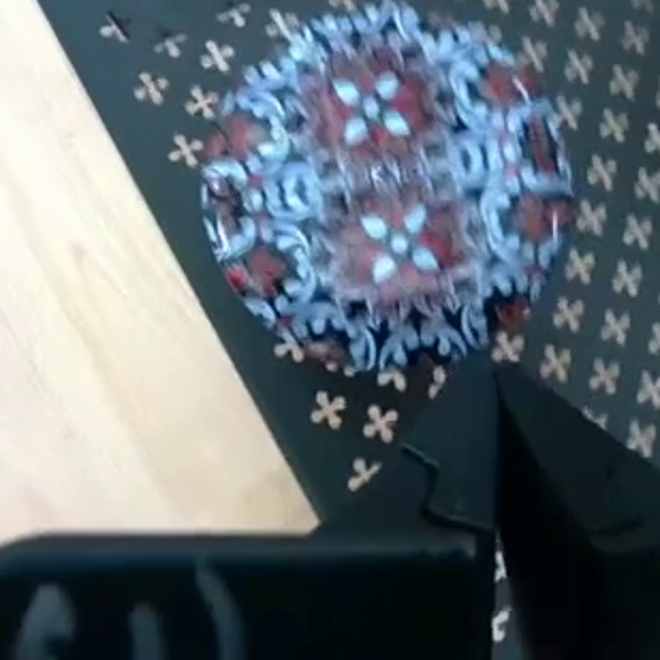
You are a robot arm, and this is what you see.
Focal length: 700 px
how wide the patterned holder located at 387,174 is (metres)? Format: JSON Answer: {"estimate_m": 0.059}
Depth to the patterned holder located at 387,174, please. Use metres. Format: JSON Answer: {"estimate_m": 0.111}
